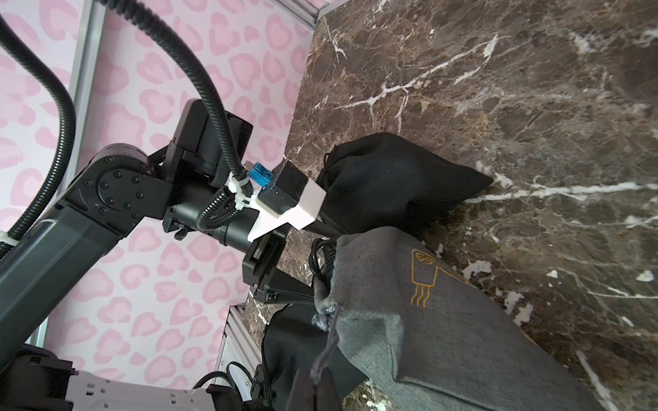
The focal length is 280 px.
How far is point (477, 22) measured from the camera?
36.1 centimetres

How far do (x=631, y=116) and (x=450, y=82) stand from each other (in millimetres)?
174

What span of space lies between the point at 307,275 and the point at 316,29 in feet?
1.686

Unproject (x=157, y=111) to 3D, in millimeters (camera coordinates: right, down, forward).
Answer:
(-357, -181, 574)

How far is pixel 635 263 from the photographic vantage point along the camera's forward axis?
0.221 m

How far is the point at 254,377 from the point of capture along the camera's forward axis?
0.572 meters

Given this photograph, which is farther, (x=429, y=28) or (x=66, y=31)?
(x=66, y=31)

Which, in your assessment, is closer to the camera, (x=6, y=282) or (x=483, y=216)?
(x=6, y=282)

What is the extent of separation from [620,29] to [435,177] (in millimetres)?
176

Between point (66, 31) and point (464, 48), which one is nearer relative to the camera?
point (464, 48)

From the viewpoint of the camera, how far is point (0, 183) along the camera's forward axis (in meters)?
0.453

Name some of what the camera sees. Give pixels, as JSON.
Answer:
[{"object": "thin grey drawstring", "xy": [329, 344]}]

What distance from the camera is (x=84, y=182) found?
0.223 m

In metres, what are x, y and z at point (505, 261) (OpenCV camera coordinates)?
(0.172, 0.051, 0.284)

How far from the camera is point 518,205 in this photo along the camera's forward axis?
11.28 inches

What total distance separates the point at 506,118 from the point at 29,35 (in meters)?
0.714

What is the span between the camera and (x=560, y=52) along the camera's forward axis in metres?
0.288

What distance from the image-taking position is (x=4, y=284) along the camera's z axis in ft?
0.691
